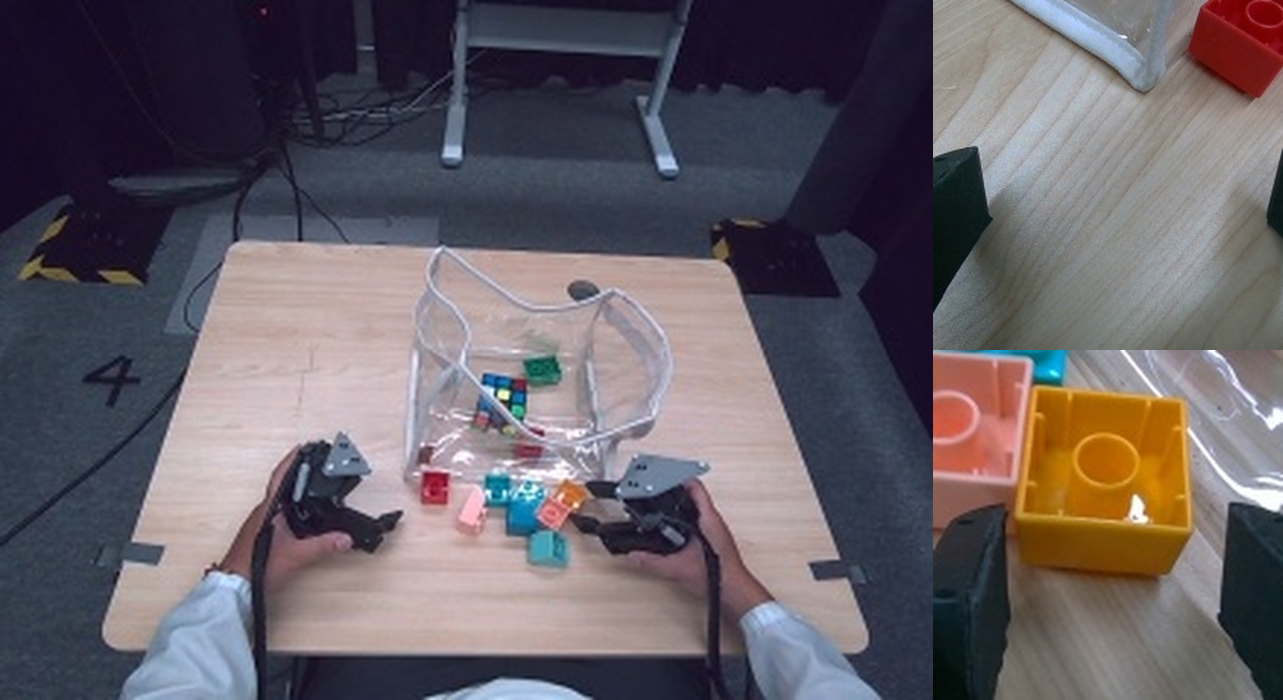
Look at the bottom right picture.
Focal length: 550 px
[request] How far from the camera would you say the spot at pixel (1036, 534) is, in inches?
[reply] 3.5 in
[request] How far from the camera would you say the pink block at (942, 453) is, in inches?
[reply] 3.6 in
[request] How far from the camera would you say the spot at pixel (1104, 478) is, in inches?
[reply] 4.0 in
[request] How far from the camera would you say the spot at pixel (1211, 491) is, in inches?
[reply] 5.1 in
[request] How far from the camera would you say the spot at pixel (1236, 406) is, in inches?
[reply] 5.7 in
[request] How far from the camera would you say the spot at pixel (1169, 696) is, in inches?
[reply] 4.2 in
